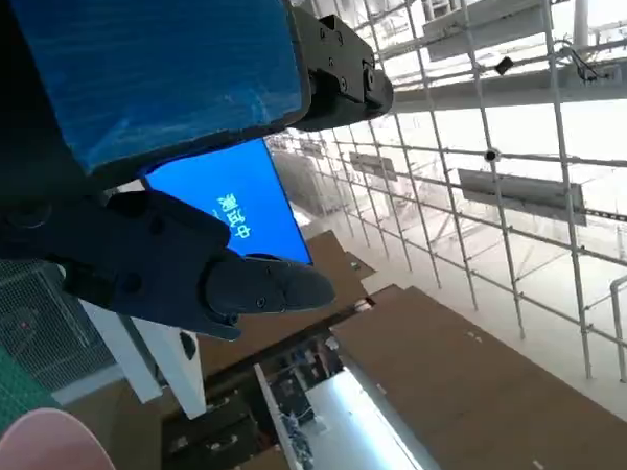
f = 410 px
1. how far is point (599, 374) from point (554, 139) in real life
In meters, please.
Estimated: 1.703 meters.
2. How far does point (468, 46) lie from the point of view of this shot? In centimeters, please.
About 296.3 centimeters.
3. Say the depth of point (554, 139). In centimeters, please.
285.9 centimeters, roughly.
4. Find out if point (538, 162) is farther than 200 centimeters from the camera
Yes.
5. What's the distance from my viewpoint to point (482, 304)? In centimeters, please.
It's roughly 386.3 centimeters from the lens.
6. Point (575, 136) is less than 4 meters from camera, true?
Yes.
